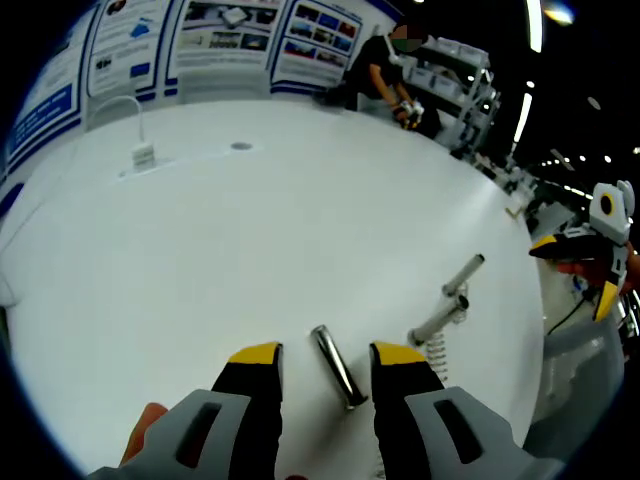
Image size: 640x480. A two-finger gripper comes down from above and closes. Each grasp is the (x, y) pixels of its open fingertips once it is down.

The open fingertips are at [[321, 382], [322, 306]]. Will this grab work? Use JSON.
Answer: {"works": false, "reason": "slips"}

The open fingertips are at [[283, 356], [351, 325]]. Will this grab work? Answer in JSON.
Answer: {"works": true}

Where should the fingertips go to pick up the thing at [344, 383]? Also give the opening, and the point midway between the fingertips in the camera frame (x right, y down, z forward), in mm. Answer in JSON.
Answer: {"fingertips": [[311, 377], [354, 357]], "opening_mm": 32, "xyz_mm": [7, 78, 118]}

